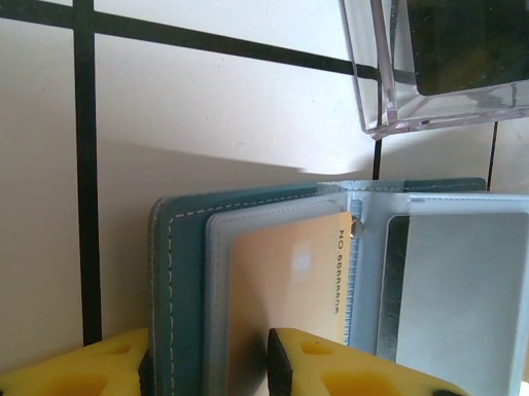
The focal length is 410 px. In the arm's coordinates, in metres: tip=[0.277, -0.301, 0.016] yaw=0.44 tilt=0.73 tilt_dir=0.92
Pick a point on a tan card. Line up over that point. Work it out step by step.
Tan card: at (280, 288)
Where the gripper would land: (217, 346)
Offset right in the picture ≈ 0.014 m
Offset up in the picture ≈ 0.012 m
Picture right, in the arm's axes = (cos(yaw), sin(yaw)) = (cos(0.44), sin(0.44)) = (0.905, 0.426)
Picture up, in the arm's axes = (-sin(yaw), cos(yaw)) = (-0.426, 0.905)
Move = offset right × picture right + offset up × picture up = 0.014 × (0.905, 0.426) + 0.012 × (-0.426, 0.905) = (0.008, 0.017) m
New position = tip + move = (0.277, -0.301) + (0.008, 0.017) = (0.285, -0.284) m
Distance to move = √(0.008² + 0.017²) = 0.019 m
Lined up before the move (within 0.02 m)? 0.019 < 0.02, so yes
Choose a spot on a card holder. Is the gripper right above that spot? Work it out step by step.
Card holder: at (175, 288)
Where the gripper would land: (217, 346)
Offset right in the picture ≈ -0.015 m
Offset up in the picture ≈ 0.019 m
Picture right, in the arm's axes = (cos(yaw), sin(yaw)) = (cos(0.44), sin(0.44)) = (0.905, 0.426)
Picture up, in the arm's axes = (-sin(yaw), cos(yaw)) = (-0.426, 0.905)
Move = offset right × picture right + offset up × picture up = -0.015 × (0.905, 0.426) + 0.019 × (-0.426, 0.905) = (-0.022, 0.011) m
New position = tip + move = (0.277, -0.301) + (-0.022, 0.011) = (0.255, -0.290) m
Distance to move = √((-0.022)² + 0.011²) = 0.025 m
Lined up (within 0.02 m)? 0.025 ≥ 0.02, so no
